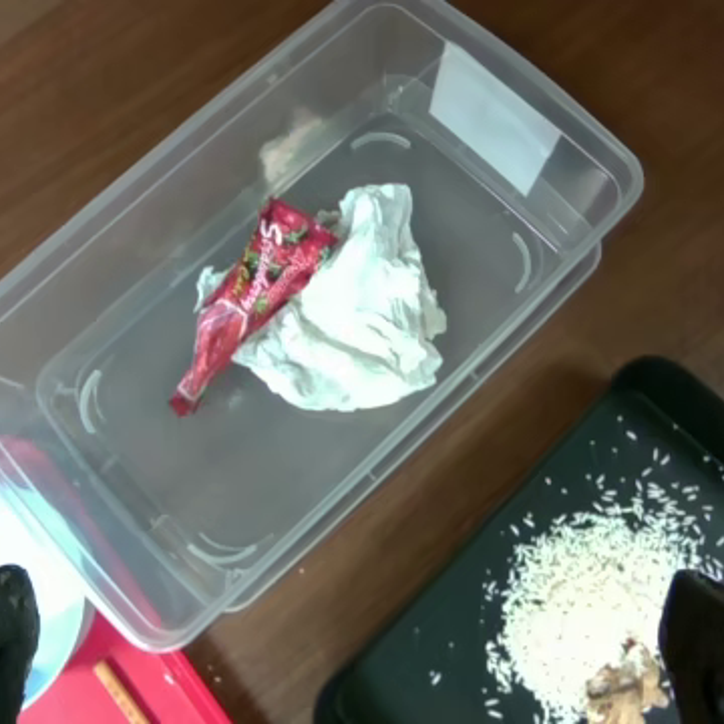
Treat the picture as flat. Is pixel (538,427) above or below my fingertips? Pixel (538,427) appears above the fingertips in the picture.
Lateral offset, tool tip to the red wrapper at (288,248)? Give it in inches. Should be 1.4 in to the left.
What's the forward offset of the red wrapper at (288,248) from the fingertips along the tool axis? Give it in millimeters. 301 mm along the approach axis.
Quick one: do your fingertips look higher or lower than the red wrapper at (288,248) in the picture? In the picture, the fingertips appear lower than the red wrapper at (288,248).
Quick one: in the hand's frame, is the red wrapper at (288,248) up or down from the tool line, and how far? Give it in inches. Move the gripper 1.1 in down.
